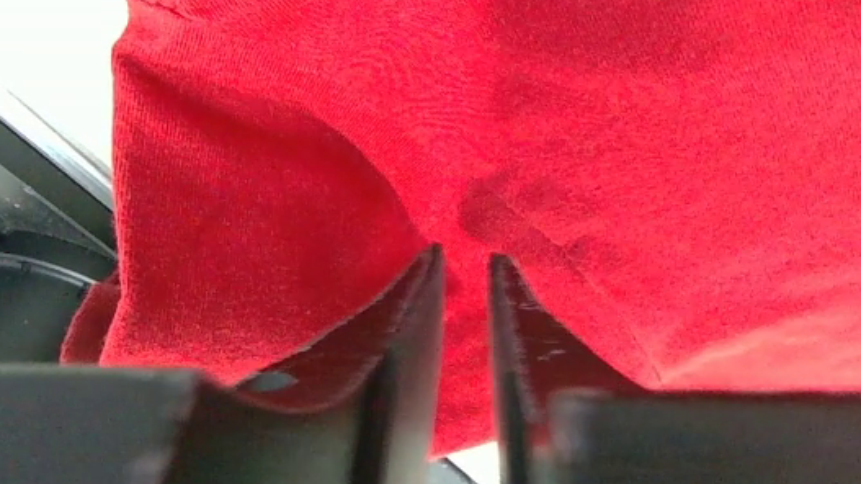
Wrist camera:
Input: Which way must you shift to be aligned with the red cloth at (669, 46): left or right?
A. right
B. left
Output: A
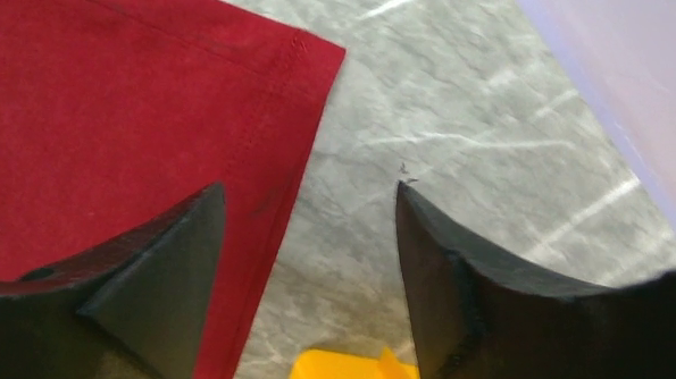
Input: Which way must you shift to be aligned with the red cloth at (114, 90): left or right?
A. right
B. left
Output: B
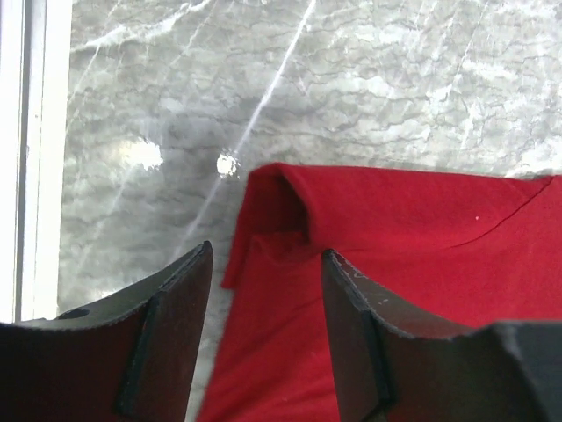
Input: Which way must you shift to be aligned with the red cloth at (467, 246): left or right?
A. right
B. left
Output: A
